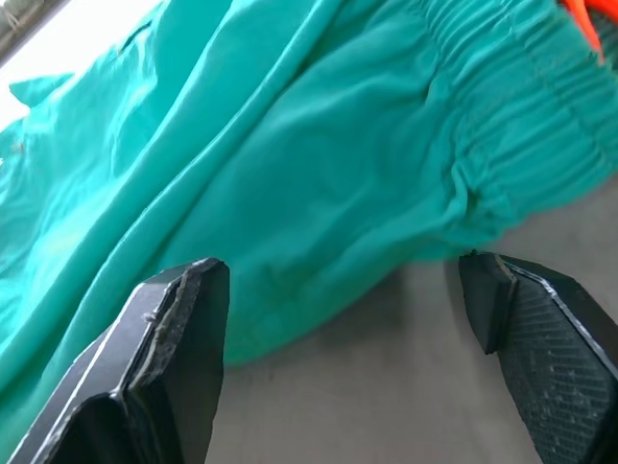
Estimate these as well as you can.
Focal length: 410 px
- I'm trying to figure out if the point at (395, 137) or the point at (166, 143) is closer to the camera. Which?
- the point at (395, 137)
- Between the point at (283, 353) and the point at (361, 259), which is further from where the shot was taken?
- the point at (283, 353)
- How far away does the point at (366, 257) sit from the point where this was shot, in centimetres? Round it. Write numbers in words.
- ten centimetres
- The point at (179, 285) — depth, in centimetres? Round it. Write numbers in words.
- eight centimetres
- Distance, the point at (366, 257) to the point at (517, 369), in centimetres? Round it. Write numbers in words.
- four centimetres
